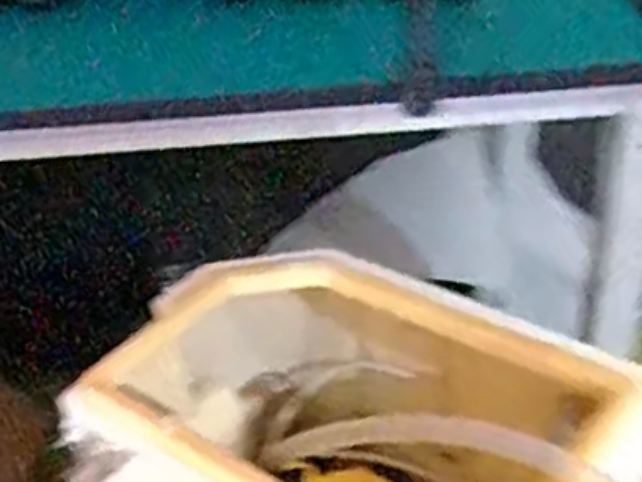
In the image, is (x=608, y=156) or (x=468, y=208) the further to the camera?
(x=468, y=208)

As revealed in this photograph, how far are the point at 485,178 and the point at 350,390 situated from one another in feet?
1.84

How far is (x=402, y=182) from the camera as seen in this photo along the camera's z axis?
1.29 m

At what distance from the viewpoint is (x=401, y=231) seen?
129.3 cm

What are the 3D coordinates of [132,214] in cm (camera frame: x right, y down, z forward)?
(-27.6, -3.9, 135.8)

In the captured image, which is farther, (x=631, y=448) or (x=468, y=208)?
(x=468, y=208)

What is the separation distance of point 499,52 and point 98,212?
0.69 metres

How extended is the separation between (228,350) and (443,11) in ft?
1.18

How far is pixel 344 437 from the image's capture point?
660 mm

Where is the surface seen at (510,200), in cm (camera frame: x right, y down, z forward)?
(24.6, -5.4, 125.9)

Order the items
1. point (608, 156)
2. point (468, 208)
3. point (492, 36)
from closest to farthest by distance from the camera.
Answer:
point (608, 156)
point (492, 36)
point (468, 208)

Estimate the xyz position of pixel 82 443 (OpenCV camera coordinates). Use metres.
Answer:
(-0.160, 0.136, 0.625)

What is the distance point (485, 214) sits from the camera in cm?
127.8

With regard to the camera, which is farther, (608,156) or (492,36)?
(492,36)

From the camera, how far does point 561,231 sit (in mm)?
1242

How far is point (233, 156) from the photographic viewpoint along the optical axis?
1.32 meters

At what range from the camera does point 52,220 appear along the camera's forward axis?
128.6cm

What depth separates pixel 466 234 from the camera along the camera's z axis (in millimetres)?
1283

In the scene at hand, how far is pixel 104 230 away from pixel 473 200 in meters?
0.53

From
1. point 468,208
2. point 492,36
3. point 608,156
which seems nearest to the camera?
point 608,156

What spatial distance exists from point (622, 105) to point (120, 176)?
2.521 feet

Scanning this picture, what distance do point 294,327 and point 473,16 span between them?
32.2 cm

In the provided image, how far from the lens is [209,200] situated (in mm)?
1409
